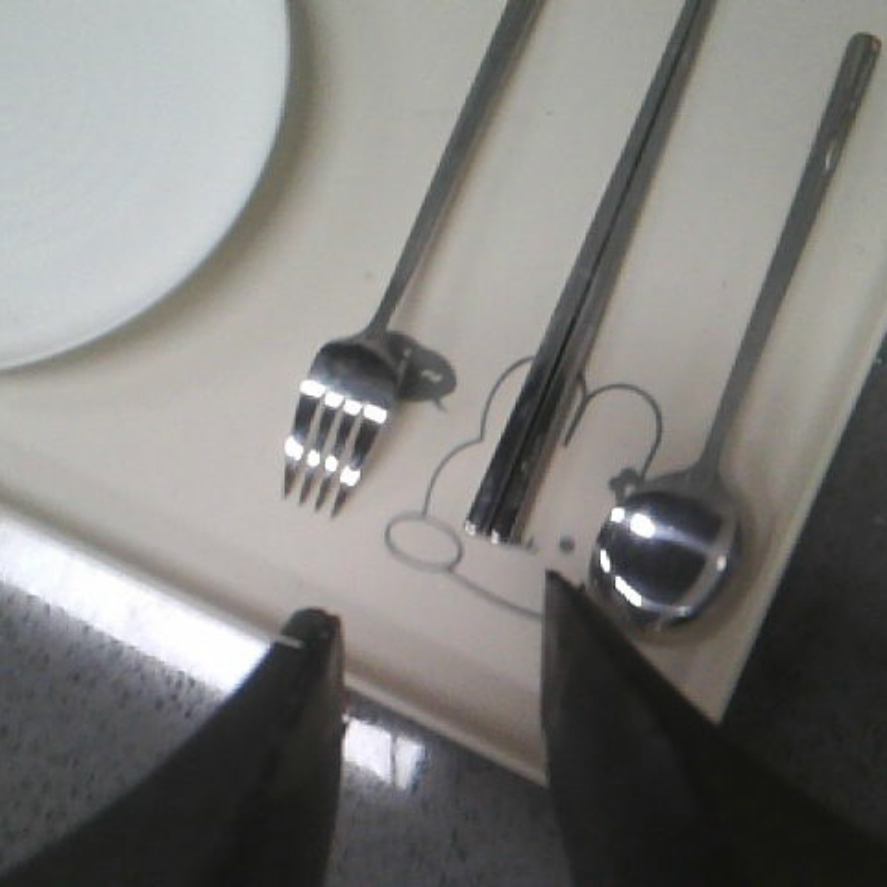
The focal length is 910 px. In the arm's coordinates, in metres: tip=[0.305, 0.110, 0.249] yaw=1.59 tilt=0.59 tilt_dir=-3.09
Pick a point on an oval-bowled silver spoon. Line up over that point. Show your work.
Oval-bowled silver spoon: pixel (668, 544)
Going straight down, the gripper lands at: (463, 652)
Offset right in the picture ≈ 0.054 m
Offset up in the picture ≈ 0.027 m
Picture right, in the arm's axes = (cos(yaw), sin(yaw)) = (cos(1.59), sin(1.59)) = (-0.019, 1.000)
Picture up, in the arm's axes = (-sin(yaw), cos(yaw)) = (-1.000, -0.019)
Move = offset right × picture right + offset up × picture up = 0.054 × (-0.019, 1.000) + 0.027 × (-1.000, -0.019) = (-0.028, 0.053) m
Goal = tip + move = (0.305, 0.110) + (-0.028, 0.053) = (0.277, 0.163) m
Distance to move = √((-0.028)² + 0.053²) = 0.060 m
Lined up before moving (within 0.02 m)? 0.060 ≥ 0.02, so no
